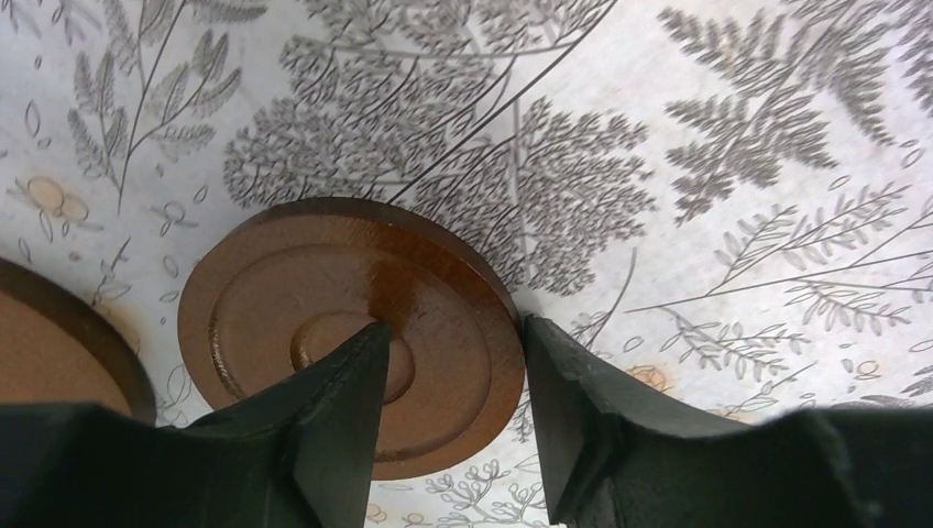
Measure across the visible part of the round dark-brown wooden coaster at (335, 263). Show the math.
True size ≈ 10.4 cm
Opposite edges: (201, 260), (516, 400)
Size in pixels = √((516 − 201)² + (400 − 260)²) = 345 px
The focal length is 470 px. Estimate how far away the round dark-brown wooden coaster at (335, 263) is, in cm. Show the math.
Distance from the camera = focal length × true size ÷ size in pixels = 470 × 10.4 ÷ 345 = 14.2 cm
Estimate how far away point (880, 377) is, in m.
0.157
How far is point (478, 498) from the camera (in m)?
0.200
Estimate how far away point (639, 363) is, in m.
0.158
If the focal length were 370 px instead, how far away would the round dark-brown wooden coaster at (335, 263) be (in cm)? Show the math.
Distance from the camera = focal length × true size ÷ size in pixels = 370 × 10.4 ÷ 345 = 11.2 cm
